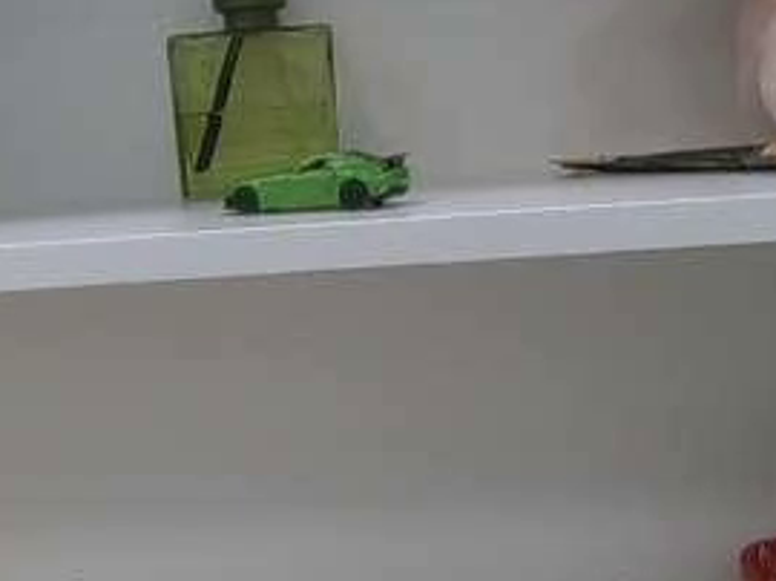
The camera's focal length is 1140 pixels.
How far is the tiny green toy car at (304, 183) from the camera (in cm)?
48.5
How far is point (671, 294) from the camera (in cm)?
66.4
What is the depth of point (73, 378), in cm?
69.3
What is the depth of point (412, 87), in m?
0.650
